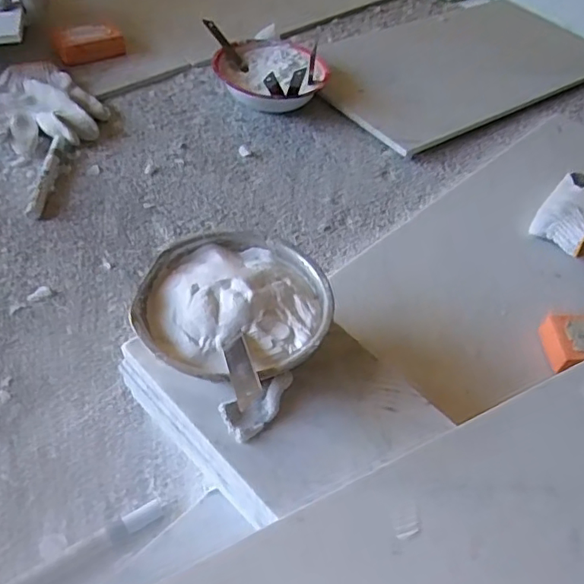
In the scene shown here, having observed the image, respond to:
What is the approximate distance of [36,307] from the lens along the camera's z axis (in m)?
0.590

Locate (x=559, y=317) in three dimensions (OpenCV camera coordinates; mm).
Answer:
(274, 26, 580)

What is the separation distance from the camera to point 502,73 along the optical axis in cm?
98.2

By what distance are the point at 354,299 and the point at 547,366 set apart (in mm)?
214

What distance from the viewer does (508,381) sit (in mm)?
572

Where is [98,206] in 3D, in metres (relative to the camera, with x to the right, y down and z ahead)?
(-0.225, -0.099, 0.696)

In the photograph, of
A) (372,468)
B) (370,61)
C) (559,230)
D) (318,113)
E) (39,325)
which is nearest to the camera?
(372,468)

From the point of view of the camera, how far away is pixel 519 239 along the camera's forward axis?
0.700 metres

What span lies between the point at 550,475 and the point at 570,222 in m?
0.389

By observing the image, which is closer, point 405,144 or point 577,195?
point 577,195

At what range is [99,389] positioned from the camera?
537 mm

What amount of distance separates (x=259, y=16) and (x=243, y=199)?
0.430m

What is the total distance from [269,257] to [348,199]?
0.941 feet

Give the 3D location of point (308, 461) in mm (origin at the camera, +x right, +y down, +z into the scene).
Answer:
(12, 124, 418)

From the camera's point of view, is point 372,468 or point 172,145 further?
point 172,145

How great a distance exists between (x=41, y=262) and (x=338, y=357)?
1.149 ft

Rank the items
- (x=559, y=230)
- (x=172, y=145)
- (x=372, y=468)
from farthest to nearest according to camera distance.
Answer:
(x=172, y=145) > (x=559, y=230) > (x=372, y=468)

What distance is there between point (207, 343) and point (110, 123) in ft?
1.623

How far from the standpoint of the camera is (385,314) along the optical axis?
0.604 m

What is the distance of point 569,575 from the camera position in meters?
0.360

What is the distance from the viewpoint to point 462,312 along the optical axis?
0.623 m

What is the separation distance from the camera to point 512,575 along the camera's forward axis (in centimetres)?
35.6
